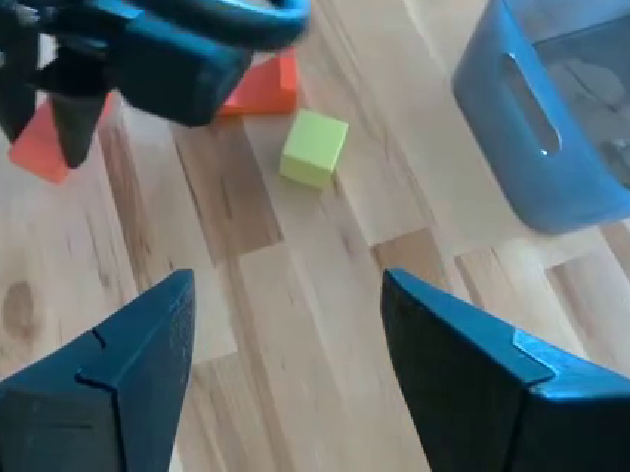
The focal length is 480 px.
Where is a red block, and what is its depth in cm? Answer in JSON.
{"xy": [263, 95], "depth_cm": 29.1}
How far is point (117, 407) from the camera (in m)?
0.06
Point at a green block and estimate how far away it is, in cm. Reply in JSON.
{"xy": [317, 133], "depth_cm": 26.9}
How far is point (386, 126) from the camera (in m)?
0.30
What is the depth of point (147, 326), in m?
0.07
